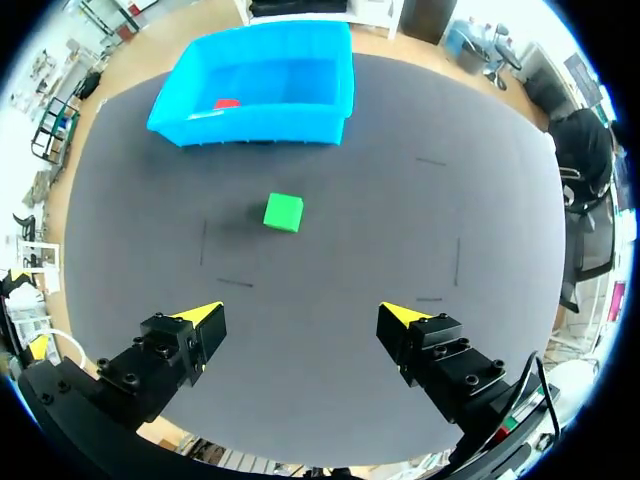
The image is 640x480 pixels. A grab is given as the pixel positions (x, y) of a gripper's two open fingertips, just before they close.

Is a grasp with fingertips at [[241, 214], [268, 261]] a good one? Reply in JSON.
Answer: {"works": false, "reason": "misses"}

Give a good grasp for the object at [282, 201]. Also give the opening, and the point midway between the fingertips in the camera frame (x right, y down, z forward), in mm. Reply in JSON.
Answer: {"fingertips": [[262, 209], [311, 220]], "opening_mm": 53, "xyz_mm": [-23, -19, 214]}

